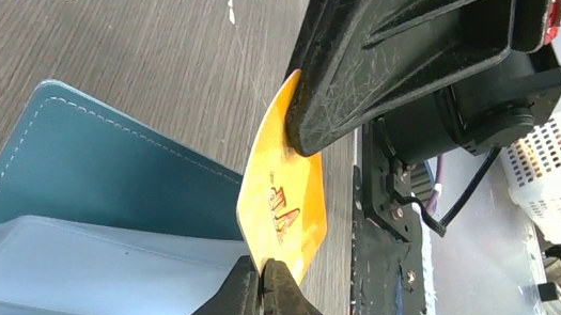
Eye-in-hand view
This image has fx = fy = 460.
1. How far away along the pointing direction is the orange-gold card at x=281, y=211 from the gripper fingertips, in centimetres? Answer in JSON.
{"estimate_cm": 0.8}
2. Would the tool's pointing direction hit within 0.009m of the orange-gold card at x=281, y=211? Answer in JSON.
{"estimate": false}
